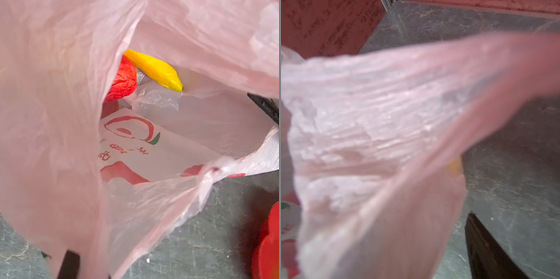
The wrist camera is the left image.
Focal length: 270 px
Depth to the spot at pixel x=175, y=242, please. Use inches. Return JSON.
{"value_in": 16.8}
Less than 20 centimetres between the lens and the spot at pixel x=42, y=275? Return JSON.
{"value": false}
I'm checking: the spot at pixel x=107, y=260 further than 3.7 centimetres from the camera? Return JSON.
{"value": true}
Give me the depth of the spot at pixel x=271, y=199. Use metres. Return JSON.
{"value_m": 0.593}
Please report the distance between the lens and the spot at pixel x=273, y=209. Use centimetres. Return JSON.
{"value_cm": 50.3}
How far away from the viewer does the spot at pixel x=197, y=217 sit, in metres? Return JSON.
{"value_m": 0.466}
